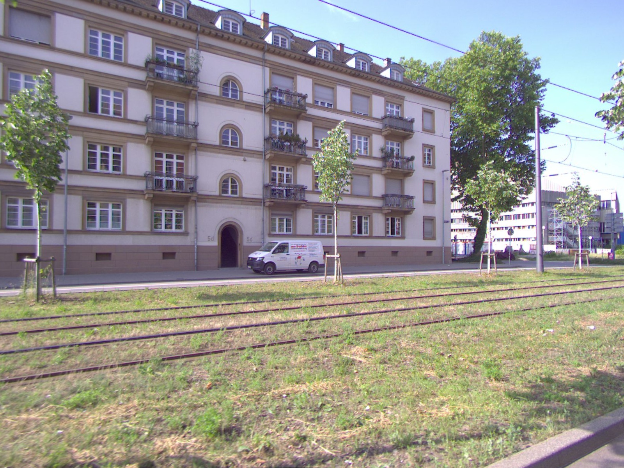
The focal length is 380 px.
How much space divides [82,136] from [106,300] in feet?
48.1

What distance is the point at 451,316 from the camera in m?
8.19

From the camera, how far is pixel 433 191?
118ft

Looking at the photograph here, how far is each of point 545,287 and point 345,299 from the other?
8.34m

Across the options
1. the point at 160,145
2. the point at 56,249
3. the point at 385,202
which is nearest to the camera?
the point at 56,249

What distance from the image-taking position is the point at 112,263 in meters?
21.4

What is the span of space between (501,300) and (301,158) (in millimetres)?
19011

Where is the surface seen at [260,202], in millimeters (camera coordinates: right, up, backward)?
(-3564, 2059, -26545)

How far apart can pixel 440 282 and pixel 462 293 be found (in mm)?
3420

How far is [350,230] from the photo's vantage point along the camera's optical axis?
101 feet

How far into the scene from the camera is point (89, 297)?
34.3ft

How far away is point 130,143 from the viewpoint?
72.5 ft

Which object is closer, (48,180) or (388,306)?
(388,306)

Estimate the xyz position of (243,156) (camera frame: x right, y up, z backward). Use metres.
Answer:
(-4.68, 5.06, -25.88)

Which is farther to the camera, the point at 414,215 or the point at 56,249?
the point at 414,215

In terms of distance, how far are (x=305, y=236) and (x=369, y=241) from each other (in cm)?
616

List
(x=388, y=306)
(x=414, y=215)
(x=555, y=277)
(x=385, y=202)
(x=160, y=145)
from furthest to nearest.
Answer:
(x=414, y=215) > (x=385, y=202) > (x=160, y=145) > (x=555, y=277) > (x=388, y=306)

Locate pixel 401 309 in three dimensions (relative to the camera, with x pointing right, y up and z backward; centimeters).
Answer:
(212, -174, -926)

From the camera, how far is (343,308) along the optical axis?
907 centimetres

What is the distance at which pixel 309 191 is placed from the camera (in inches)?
1135

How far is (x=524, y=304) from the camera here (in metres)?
10.5

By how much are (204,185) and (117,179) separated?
507 centimetres

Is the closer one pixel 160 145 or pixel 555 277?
pixel 555 277
